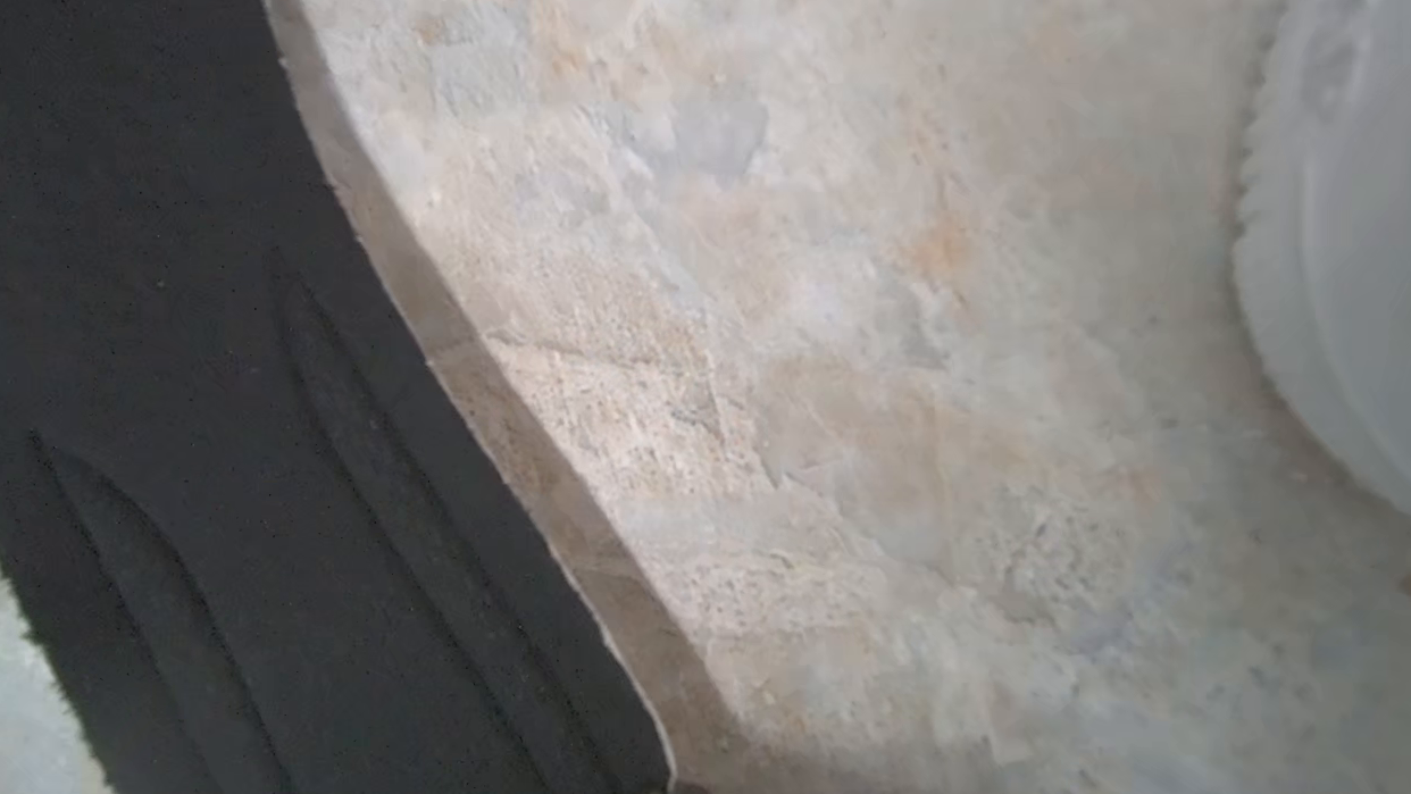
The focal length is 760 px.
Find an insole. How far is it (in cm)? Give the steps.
Position in the image: (175, 325)
Endpoints: (10, 584), (423, 356)
Size in pixels = √((423 - 10)² + (584 - 356)²) = 472 px
Real size ≈ 7.2 cm
Distance = focal length · real size / size in pixels = 760 · 7.2 / 472 = 11.6 cm
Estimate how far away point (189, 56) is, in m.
0.128
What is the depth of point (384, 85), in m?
0.128
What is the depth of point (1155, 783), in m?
0.095
